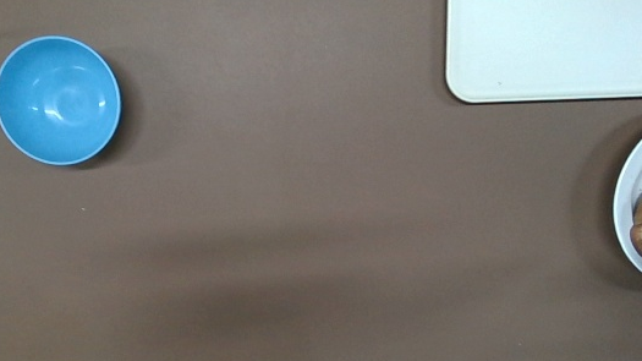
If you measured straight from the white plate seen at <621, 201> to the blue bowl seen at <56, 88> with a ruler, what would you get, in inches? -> Roughly 25.9 in
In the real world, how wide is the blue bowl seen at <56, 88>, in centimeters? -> Roughly 13.4 cm
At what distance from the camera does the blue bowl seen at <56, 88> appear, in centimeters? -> Roughly 53.7 cm
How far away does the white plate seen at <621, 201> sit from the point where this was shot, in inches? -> Roughly 21.1 in
